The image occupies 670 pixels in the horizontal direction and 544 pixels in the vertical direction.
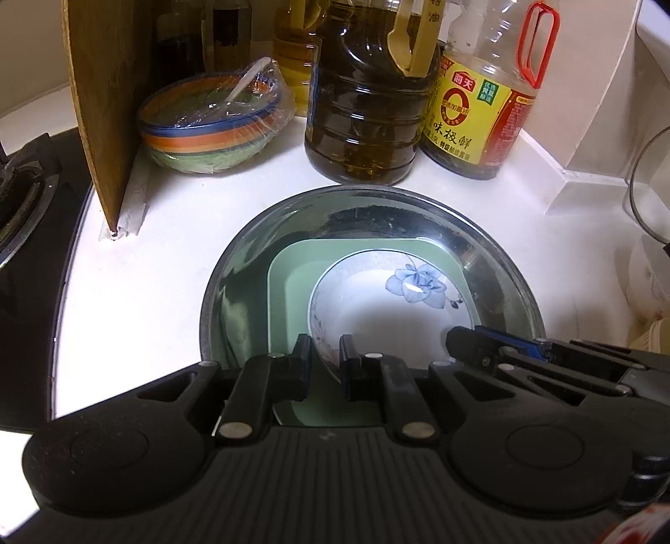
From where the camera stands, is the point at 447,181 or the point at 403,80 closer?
the point at 403,80

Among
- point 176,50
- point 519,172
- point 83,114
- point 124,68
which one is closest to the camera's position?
point 83,114

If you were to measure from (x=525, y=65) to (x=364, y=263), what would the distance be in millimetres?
259

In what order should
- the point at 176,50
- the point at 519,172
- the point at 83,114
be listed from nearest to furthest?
the point at 83,114
the point at 176,50
the point at 519,172

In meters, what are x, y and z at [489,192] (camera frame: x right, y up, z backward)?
(0.182, 0.082, -0.309)

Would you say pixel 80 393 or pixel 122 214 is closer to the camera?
pixel 80 393

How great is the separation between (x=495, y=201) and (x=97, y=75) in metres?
0.383

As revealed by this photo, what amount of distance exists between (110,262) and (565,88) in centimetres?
48.6

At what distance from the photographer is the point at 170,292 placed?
0.197 meters

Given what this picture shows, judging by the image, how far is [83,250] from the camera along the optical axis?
0.676 ft

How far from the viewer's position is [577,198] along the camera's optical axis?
0.300 m

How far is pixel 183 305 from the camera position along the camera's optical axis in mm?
193

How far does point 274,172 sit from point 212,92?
0.122 metres

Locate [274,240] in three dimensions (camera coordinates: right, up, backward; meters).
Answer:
(-0.035, 0.016, -0.202)

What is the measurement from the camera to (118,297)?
0.188 meters

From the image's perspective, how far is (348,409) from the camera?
15.4 cm

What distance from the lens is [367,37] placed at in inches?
7.10

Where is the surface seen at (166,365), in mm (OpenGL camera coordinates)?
(-99, -61, -167)

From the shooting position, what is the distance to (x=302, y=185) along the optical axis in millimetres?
276

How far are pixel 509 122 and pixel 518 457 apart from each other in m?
0.313

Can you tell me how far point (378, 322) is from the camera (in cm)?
18.6

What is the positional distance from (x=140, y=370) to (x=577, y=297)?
375 mm

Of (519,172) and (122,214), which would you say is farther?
(519,172)
